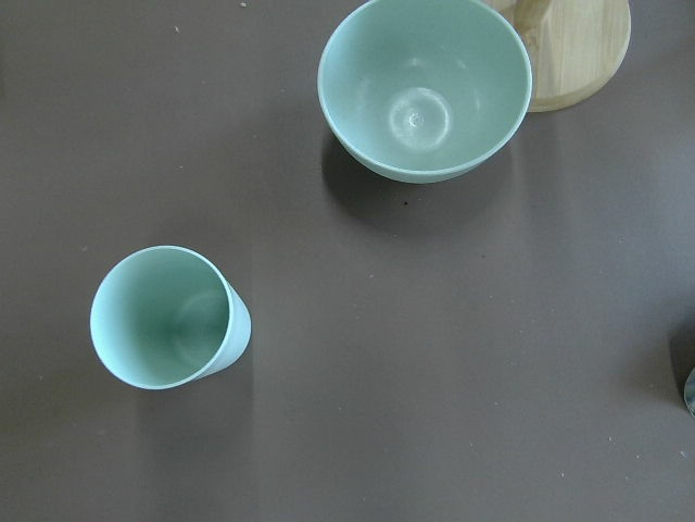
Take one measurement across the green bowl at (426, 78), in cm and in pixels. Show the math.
Real size ≈ 13.2 cm
Edges: (318, 91), (530, 91)
Size in the image = 530 − 318 = 212 px
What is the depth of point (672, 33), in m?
0.377
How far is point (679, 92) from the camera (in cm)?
36.6
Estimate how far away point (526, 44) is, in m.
0.370
